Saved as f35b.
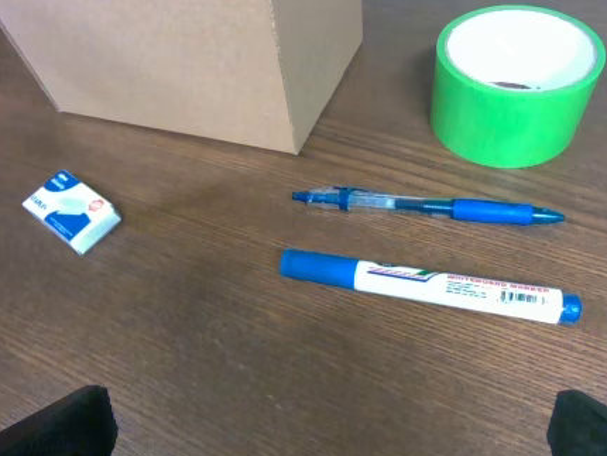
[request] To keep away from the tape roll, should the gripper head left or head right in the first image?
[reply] Left
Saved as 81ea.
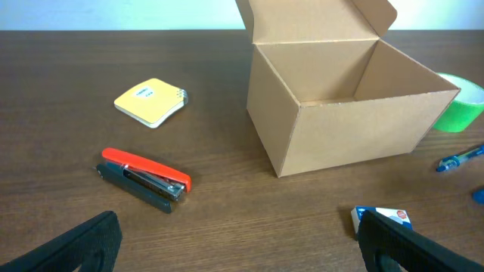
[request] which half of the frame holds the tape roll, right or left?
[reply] Right
